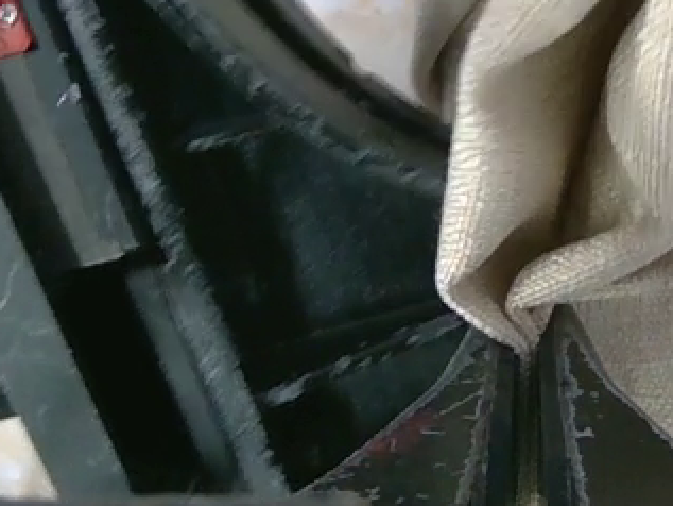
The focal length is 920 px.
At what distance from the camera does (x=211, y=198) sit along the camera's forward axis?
0.453ft

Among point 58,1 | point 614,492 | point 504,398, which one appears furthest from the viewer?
point 58,1

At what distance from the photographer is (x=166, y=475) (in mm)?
143

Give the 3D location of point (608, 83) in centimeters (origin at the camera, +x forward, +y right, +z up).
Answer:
(11.7, 3.6, 2.2)

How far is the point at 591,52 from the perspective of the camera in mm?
117

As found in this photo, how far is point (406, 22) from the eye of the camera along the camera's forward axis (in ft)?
0.701

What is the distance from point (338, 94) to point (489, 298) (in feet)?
0.134

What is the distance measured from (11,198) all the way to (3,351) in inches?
0.82

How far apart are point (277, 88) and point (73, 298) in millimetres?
39

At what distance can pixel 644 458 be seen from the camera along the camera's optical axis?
0.083 meters

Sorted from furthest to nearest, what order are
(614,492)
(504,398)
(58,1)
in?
1. (58,1)
2. (504,398)
3. (614,492)

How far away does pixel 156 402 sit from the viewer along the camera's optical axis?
5.58 inches

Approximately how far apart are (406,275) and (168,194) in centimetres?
3.5

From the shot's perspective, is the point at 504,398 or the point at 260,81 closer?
the point at 504,398

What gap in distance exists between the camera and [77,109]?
125 mm

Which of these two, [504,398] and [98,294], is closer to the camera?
[504,398]

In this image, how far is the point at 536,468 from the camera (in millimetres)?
109

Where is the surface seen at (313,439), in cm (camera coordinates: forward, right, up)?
(14.7, -0.3, -2.8)

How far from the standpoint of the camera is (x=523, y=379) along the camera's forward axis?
4.39 inches

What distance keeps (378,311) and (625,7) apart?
0.192 feet

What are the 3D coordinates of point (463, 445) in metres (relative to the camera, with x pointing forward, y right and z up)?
(0.089, 0.013, -0.019)

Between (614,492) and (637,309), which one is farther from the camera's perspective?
(637,309)
